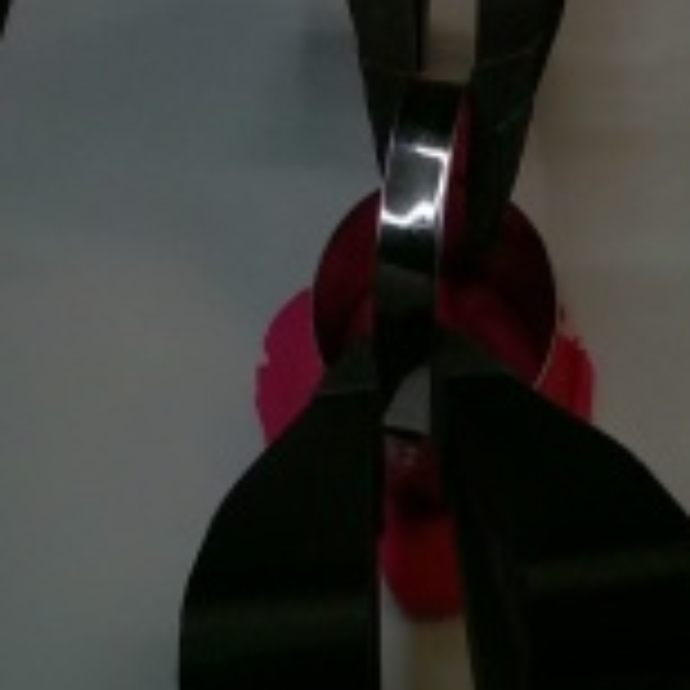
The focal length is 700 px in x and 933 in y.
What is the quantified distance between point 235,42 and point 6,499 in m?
0.115

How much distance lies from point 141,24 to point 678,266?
6.60 inches

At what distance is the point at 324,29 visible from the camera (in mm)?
217

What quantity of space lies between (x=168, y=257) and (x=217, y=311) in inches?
0.71

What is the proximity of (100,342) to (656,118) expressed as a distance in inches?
6.31

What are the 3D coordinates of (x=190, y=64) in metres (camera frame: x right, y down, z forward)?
(-0.047, -0.064, 0.211)

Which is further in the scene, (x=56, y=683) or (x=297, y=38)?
(x=297, y=38)

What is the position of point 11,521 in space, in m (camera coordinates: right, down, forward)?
(-0.076, 0.030, 0.169)

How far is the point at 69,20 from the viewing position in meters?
0.219

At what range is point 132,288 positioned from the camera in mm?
187

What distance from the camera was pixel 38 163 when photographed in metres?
0.201

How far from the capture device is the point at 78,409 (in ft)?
0.581

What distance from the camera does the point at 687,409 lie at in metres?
0.165

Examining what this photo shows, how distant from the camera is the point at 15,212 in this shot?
196 millimetres

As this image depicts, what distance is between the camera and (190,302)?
0.186m

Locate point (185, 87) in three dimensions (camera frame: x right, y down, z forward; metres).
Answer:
(-0.047, -0.058, 0.208)

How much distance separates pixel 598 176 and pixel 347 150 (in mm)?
72

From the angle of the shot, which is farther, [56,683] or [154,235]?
[154,235]

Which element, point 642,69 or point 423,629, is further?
point 642,69

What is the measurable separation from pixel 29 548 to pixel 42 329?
0.042 metres

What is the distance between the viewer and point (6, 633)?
0.160 metres
